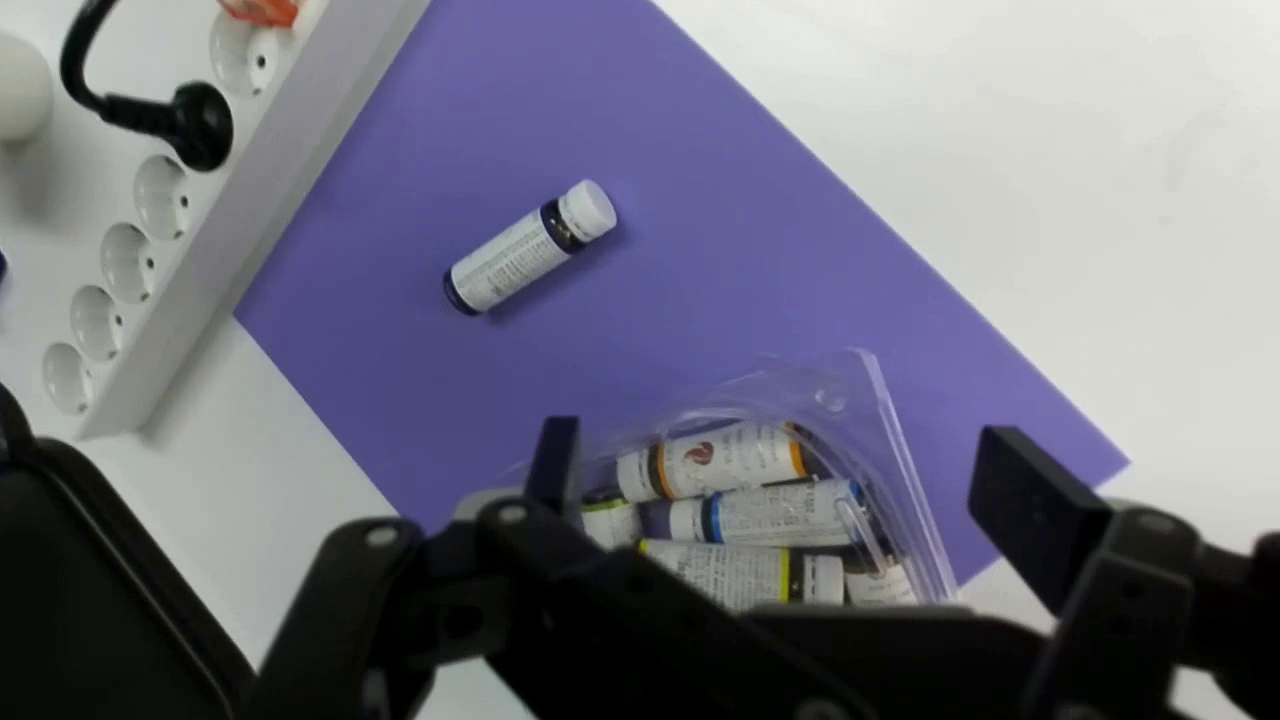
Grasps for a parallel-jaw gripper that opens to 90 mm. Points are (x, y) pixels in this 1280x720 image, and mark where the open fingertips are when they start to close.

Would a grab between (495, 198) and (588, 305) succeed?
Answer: Yes

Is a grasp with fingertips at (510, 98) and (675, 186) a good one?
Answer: No

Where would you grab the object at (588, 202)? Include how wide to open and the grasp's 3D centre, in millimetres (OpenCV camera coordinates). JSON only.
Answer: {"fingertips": [[515, 205], [563, 298]], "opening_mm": 45, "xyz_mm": [-45, -48, 315]}

